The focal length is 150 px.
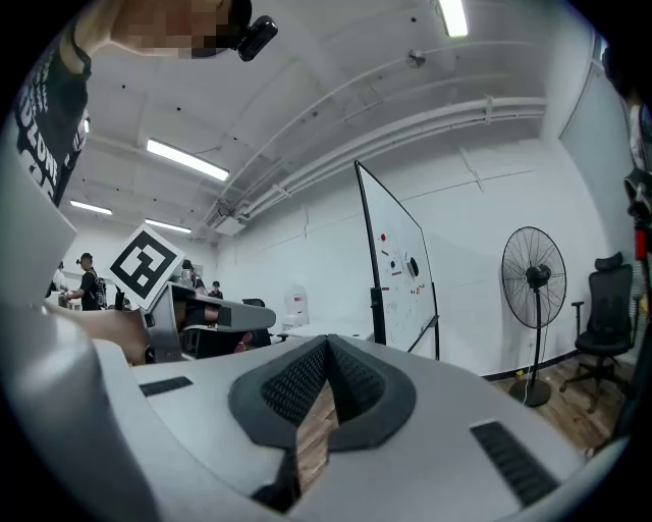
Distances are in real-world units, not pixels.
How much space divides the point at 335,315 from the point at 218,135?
3.51 metres

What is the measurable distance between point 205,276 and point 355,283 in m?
5.04

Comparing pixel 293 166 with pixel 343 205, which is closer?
pixel 343 205

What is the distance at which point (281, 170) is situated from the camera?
2.75 m

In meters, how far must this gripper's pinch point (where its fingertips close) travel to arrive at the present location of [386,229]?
0.68

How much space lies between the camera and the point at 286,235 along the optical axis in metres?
2.87

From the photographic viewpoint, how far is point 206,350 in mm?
124

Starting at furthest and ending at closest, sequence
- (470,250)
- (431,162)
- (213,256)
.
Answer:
(213,256) > (431,162) > (470,250)

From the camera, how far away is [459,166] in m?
1.39

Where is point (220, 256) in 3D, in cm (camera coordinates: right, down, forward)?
(-376.6, -4.5, 481.5)

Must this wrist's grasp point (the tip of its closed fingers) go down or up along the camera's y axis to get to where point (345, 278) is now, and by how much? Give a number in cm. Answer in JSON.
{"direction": "down", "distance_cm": 23.2}

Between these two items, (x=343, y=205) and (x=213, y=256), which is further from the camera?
(x=213, y=256)

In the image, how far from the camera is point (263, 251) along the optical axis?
3.25 metres

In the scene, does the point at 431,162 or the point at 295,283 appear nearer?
the point at 431,162

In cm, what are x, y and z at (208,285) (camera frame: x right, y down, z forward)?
(-397.8, 94.5, 437.5)

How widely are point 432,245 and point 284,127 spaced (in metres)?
2.19

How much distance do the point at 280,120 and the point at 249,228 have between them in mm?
2700

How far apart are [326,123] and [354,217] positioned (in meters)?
1.73

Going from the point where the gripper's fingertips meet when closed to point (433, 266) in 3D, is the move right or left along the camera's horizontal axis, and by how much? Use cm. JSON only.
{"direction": "right", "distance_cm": 114.9}

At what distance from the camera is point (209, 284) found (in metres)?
4.40

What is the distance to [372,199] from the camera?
2.156ft

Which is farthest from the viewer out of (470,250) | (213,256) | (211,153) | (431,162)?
(213,256)

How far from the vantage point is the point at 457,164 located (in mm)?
1403

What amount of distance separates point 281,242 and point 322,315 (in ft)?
5.24

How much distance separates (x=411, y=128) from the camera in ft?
4.45

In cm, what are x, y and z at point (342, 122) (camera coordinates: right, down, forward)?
(21.3, -188.9, 175.7)

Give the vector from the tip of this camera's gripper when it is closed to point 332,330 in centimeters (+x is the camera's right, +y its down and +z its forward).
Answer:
(6.0, 72.4, 144.3)
